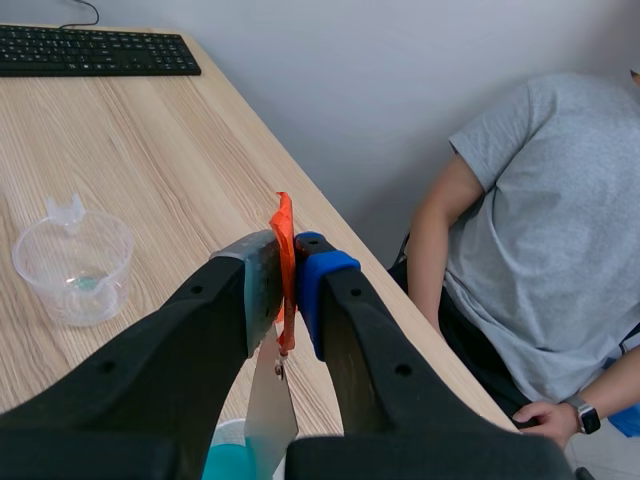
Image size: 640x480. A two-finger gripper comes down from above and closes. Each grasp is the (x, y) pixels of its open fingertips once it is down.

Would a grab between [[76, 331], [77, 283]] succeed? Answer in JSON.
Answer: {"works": true}

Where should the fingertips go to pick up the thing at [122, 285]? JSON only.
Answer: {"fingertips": [[36, 327], [88, 284]]}

